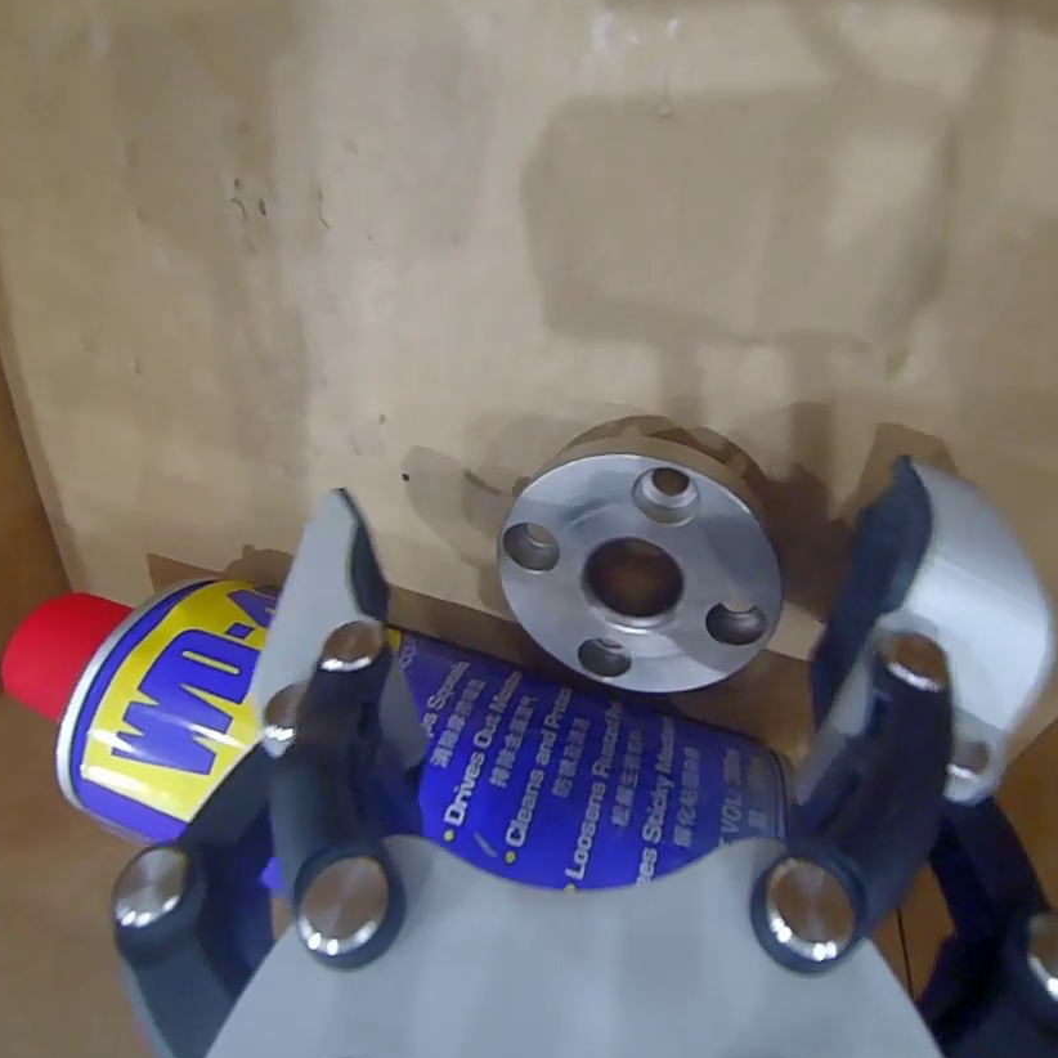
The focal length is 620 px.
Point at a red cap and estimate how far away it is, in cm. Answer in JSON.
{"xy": [44, 660], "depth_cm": 14.7}
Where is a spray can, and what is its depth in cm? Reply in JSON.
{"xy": [548, 783], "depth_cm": 12.6}
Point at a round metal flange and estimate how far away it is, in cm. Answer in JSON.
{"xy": [640, 565], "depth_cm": 12.6}
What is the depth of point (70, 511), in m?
0.18
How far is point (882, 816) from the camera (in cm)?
6.5
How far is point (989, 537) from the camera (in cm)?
8.4
